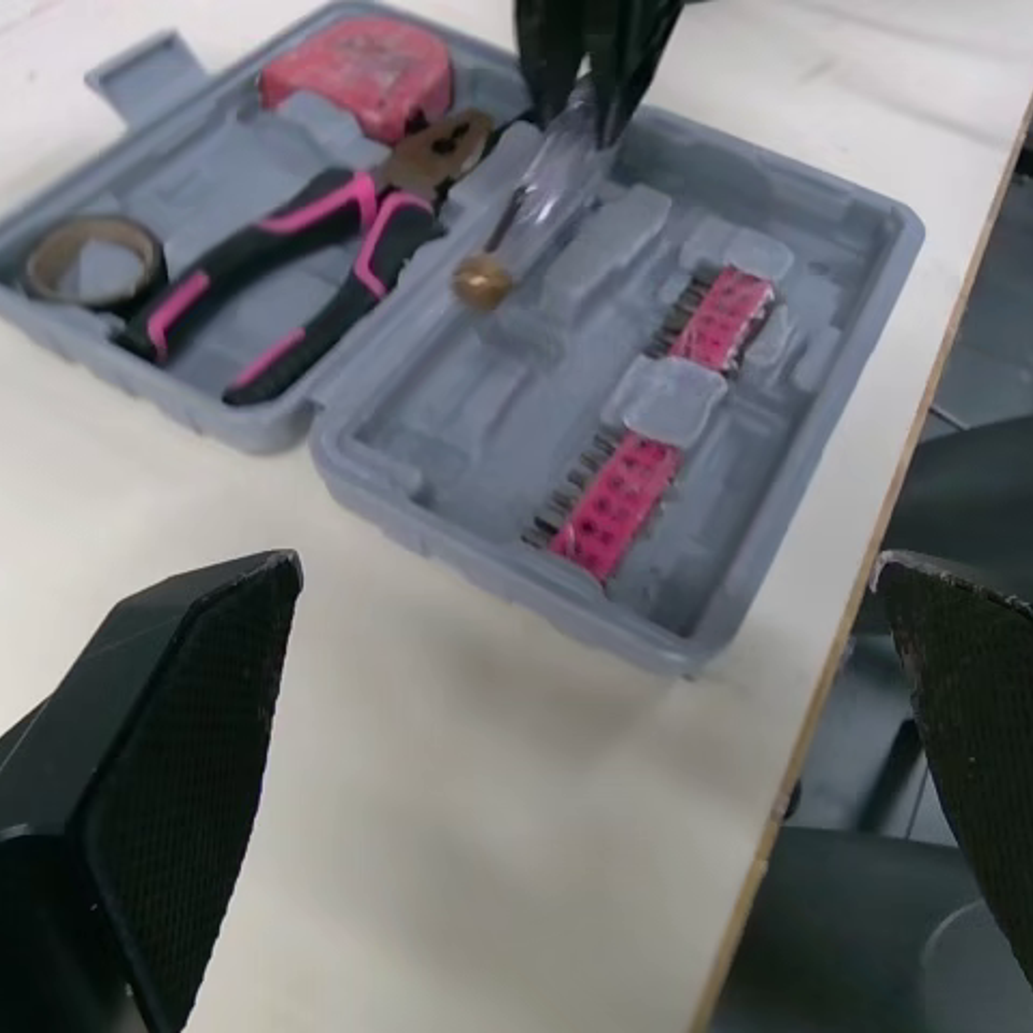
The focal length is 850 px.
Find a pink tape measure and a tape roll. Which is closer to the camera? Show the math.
Pink tape measure: at (362, 50), depth ≈ 32.0 cm
Tape roll: at (76, 257), depth ≈ 26.5 cm
Compare the depths: 26.5 < 32.0
Closer: tape roll
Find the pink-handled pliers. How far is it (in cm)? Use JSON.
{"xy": [287, 248], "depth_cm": 26.8}
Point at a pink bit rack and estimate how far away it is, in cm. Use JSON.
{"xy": [616, 506], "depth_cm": 21.8}
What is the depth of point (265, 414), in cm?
23.0
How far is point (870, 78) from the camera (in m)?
0.373
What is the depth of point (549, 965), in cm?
17.5
